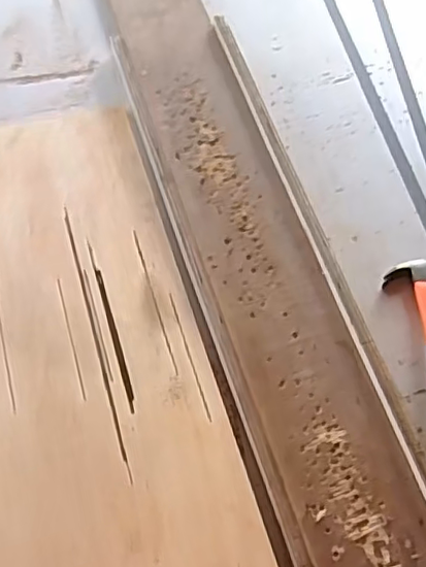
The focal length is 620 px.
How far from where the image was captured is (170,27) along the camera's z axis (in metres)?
1.08

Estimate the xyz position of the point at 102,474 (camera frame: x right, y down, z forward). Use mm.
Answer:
(-122, 213, 679)

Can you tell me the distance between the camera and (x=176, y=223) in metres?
0.86

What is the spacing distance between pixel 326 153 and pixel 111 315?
422mm

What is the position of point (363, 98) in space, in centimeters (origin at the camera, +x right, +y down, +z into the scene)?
(25.3, -30.6, 104.1)

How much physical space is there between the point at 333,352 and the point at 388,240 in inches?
8.40

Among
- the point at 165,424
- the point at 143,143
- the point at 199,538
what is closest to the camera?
the point at 199,538

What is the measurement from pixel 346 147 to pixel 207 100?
22.8 centimetres

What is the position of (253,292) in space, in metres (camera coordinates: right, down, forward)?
(0.054, 0.013, 0.809)

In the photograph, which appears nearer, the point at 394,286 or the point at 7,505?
the point at 7,505

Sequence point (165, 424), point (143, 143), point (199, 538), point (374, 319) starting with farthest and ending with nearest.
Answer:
point (143, 143) > point (374, 319) > point (165, 424) > point (199, 538)

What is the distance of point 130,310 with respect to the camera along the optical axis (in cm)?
80.3

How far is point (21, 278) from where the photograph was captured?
83.6 centimetres

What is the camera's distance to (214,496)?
650 millimetres

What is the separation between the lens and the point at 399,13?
1.20 metres

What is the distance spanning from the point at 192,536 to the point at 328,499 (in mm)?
158

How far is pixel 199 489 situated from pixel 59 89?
0.69 meters

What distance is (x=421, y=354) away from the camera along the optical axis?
76.9 cm

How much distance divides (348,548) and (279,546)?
7.8 centimetres

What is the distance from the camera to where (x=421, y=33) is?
3.780 feet

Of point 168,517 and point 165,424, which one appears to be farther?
point 165,424

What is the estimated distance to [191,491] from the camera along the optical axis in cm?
65.7
